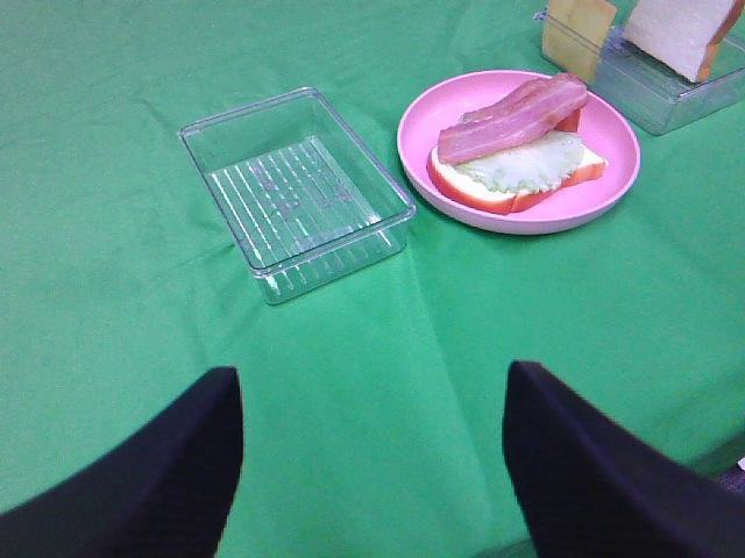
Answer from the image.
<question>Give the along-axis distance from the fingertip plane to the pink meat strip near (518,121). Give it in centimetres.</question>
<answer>The pink meat strip near (518,121): 40.6 cm.</answer>
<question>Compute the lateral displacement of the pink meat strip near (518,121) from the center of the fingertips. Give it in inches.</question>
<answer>Roughly 5.3 in right for the pink meat strip near (518,121).</answer>
